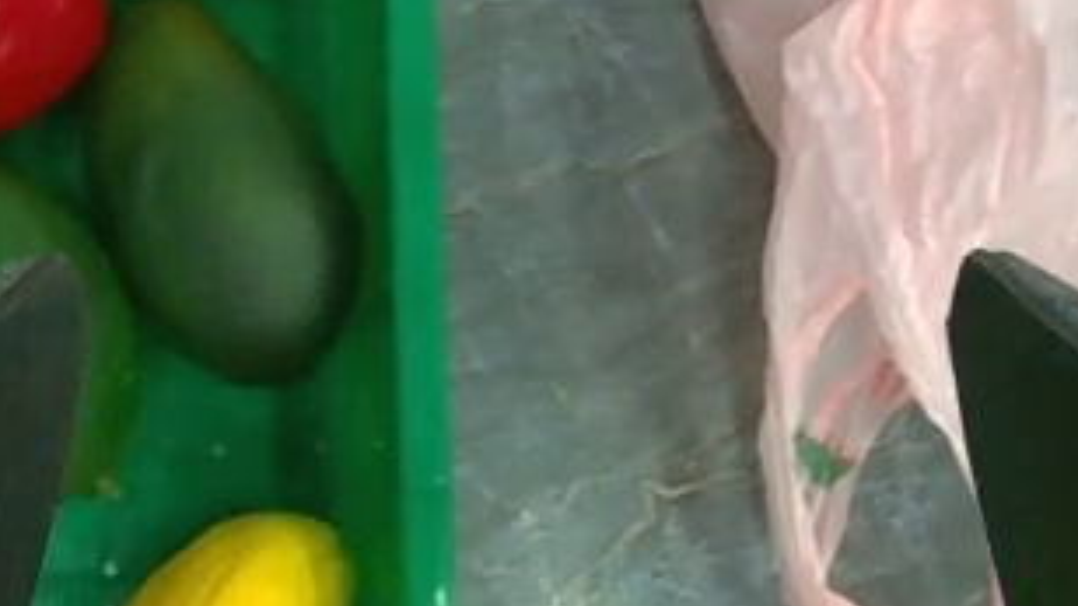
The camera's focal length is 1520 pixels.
| camera-to-dark green fruit located at (x=218, y=187) distance | 33.8 centimetres |
| grip width for the dark green fruit located at (x=218, y=187) | 5.4 centimetres |
| object length the dark green fruit located at (x=218, y=187) | 9.6 centimetres |
